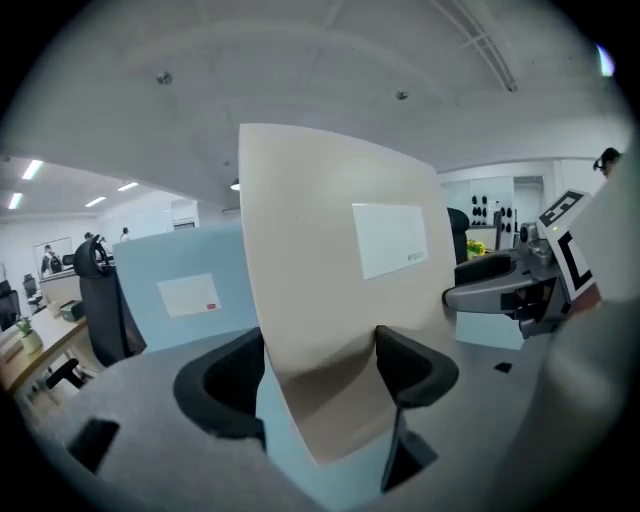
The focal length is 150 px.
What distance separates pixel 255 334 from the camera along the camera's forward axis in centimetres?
7.0

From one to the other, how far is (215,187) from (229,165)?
42.69 inches

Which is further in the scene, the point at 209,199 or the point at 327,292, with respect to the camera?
the point at 209,199

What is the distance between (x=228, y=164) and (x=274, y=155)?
511.8 cm

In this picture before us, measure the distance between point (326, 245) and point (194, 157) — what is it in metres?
4.603

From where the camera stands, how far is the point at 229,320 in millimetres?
198

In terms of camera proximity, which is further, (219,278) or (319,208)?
(219,278)

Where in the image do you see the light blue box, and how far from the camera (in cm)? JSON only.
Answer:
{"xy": [186, 290], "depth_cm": 16.5}

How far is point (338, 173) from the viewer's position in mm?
89

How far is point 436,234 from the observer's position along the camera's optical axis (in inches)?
4.71

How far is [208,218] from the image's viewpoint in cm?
478.3

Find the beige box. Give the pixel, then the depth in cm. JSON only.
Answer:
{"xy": [329, 261], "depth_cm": 8.1}

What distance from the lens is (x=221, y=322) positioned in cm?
19.2

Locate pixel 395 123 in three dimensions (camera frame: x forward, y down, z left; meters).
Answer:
(2.661, -3.104, -1.820)

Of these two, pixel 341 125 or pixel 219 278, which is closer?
pixel 219 278

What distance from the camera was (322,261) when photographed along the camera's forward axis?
0.262ft

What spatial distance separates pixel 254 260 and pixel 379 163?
11.3 cm

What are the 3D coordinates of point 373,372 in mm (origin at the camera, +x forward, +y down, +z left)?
(87, 84, -39)

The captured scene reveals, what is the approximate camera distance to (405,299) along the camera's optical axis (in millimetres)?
101
